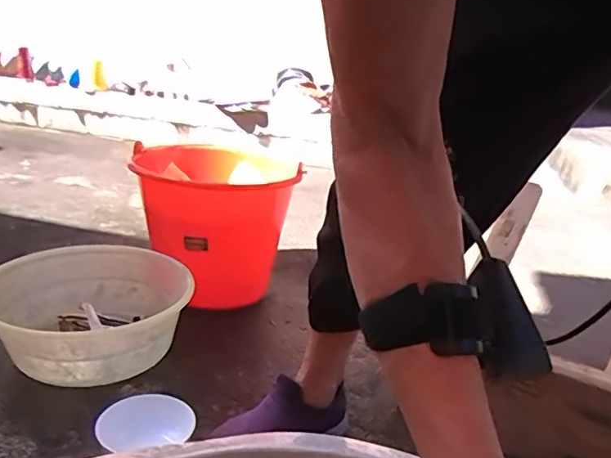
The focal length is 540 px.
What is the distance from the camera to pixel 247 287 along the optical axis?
1.049 m

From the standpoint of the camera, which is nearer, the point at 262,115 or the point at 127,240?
the point at 127,240

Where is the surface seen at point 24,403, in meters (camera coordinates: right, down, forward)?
(-0.406, 0.253, 0.749)

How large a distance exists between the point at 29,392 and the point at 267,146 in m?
1.837

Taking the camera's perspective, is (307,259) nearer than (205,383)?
No

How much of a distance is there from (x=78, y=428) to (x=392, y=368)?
0.604 m

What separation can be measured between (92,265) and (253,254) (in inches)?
11.87

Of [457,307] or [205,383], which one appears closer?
[457,307]

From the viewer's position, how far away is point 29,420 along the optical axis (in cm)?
71.9

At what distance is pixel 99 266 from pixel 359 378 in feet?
1.722

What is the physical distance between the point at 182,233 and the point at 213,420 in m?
0.362

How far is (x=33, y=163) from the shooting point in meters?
2.136

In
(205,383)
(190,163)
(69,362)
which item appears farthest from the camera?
(190,163)

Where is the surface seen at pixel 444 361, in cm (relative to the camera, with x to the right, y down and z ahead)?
(6.8, 6.6, 26.3)

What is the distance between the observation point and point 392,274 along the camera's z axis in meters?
0.281

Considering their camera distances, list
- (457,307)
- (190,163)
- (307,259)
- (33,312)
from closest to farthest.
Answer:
(457,307), (33,312), (190,163), (307,259)

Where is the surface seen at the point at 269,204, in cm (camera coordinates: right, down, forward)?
(-7.0, -4.0, 104.4)

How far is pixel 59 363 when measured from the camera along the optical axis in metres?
0.748

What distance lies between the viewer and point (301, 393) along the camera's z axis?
0.649m

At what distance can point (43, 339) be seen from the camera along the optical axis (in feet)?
2.370

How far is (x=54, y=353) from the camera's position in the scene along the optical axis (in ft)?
2.413

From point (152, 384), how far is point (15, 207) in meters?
1.028

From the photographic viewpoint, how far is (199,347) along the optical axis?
2.976ft
